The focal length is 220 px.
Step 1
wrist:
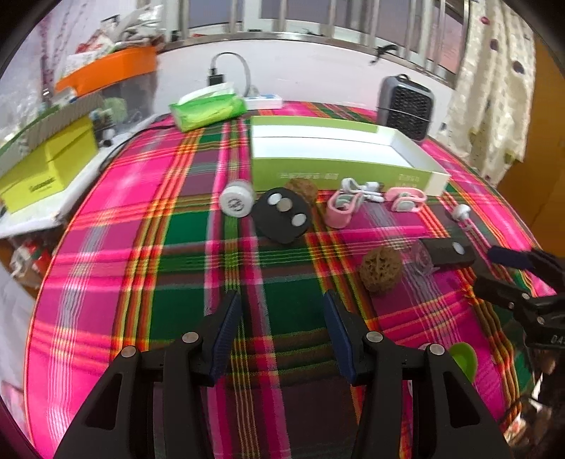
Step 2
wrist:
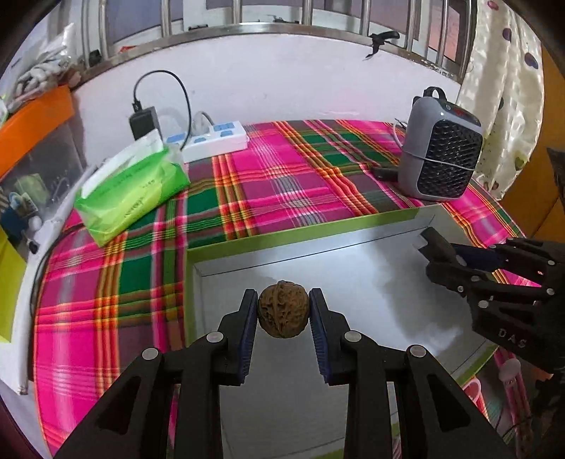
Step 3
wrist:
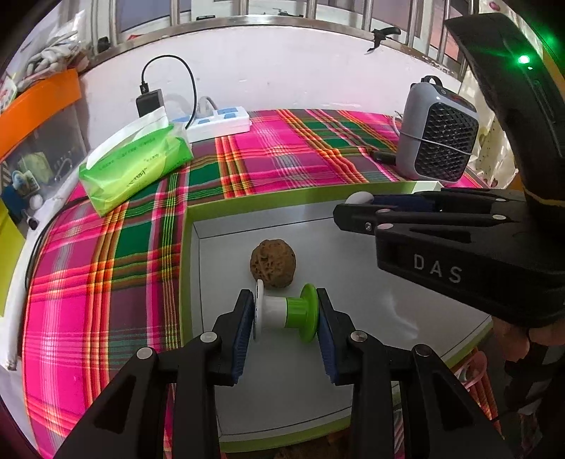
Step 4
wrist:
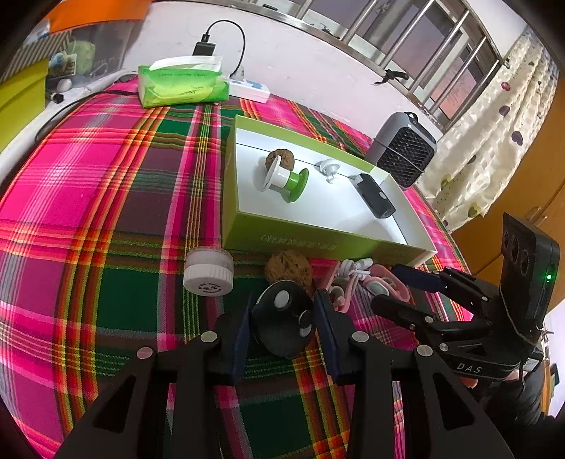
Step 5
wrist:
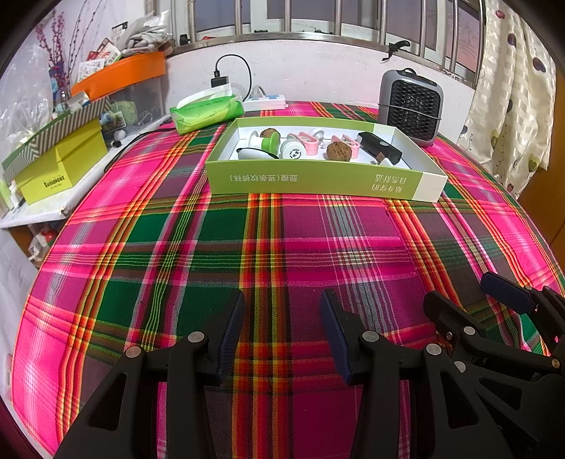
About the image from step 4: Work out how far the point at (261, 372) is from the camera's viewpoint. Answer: 4 in
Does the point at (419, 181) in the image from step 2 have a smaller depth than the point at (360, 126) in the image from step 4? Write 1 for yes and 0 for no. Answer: 1
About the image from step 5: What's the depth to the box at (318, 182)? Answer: 7 in
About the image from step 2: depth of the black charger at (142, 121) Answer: 9 in
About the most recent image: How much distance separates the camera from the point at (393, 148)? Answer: 9 in
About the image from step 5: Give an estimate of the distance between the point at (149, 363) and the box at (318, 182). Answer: 7 in
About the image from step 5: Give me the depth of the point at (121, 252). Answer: 6 in
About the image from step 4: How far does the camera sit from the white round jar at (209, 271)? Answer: 4 in
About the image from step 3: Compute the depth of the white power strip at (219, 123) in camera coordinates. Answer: 11 in
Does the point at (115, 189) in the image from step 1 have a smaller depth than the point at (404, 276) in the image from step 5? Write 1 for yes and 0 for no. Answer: 0
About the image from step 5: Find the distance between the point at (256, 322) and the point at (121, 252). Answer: 5 in
